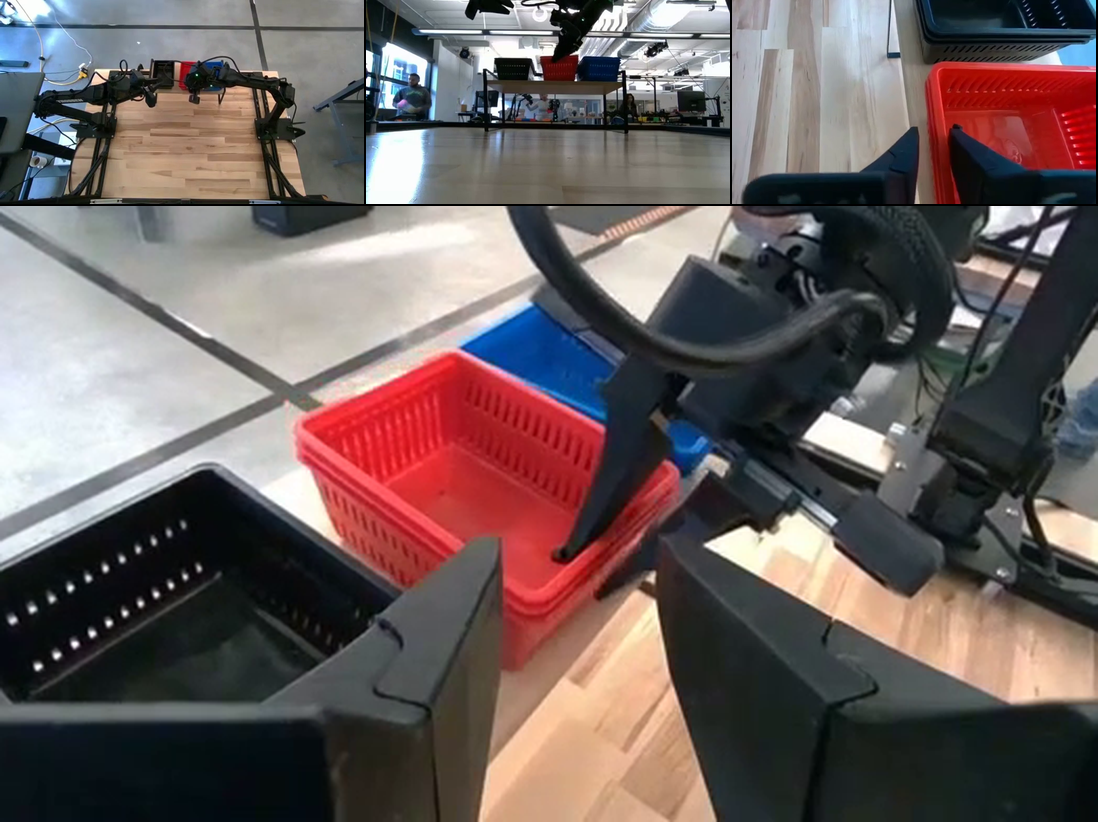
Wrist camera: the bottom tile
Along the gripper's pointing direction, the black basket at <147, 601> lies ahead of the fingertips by 16 cm.
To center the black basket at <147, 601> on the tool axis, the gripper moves 18 cm to the left and 11 cm down.
